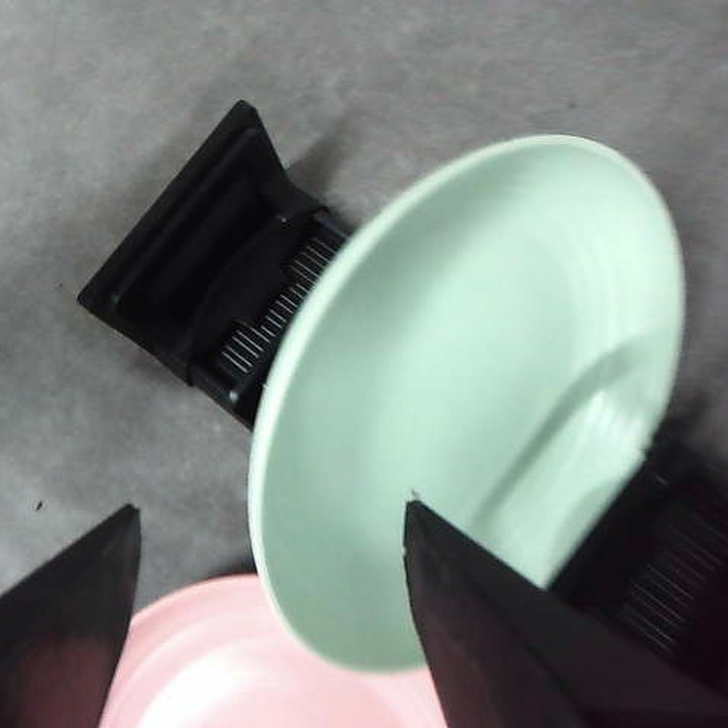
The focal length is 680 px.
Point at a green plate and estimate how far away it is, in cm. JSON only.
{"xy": [484, 381], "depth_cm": 26.4}
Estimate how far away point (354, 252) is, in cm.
17.9
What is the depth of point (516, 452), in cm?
28.4
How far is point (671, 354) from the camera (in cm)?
26.7
